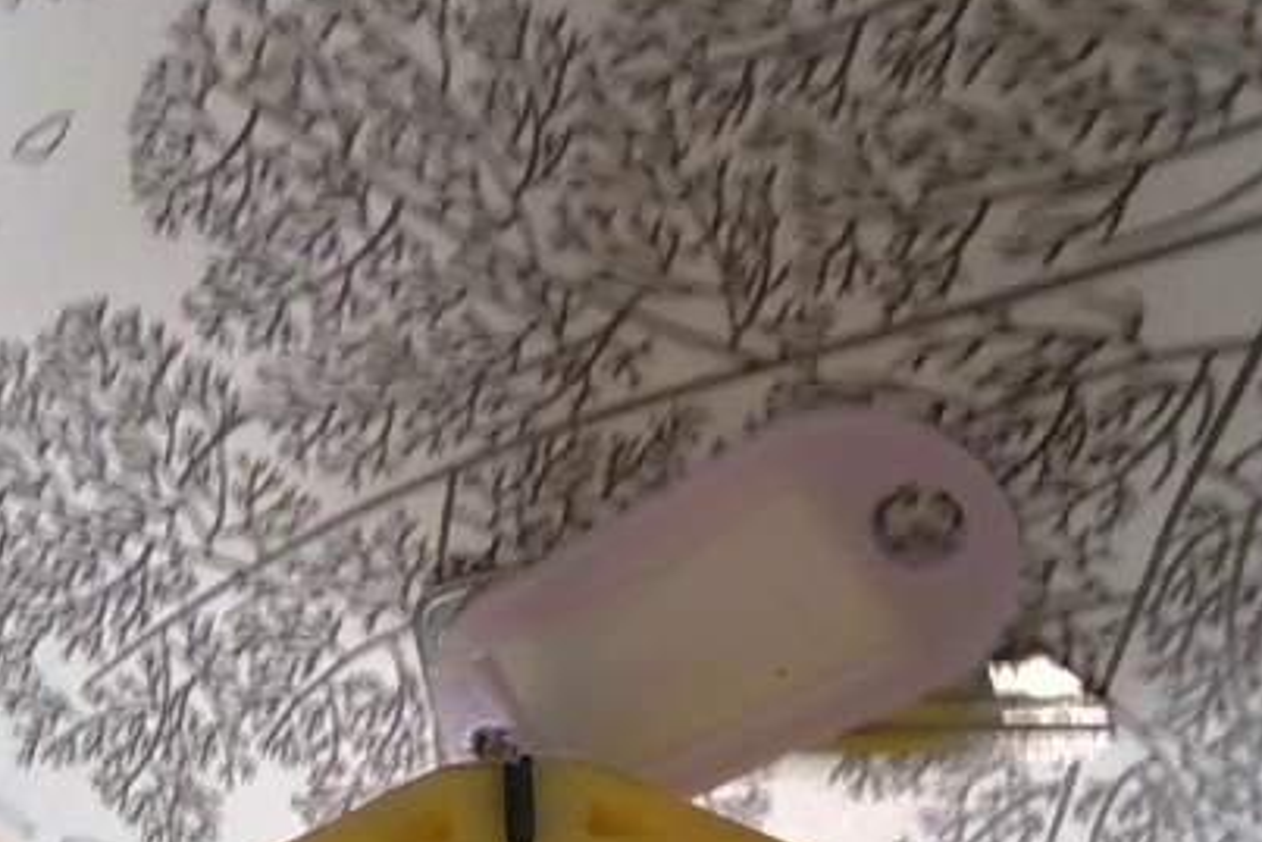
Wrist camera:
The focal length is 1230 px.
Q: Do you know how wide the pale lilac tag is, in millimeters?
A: 23
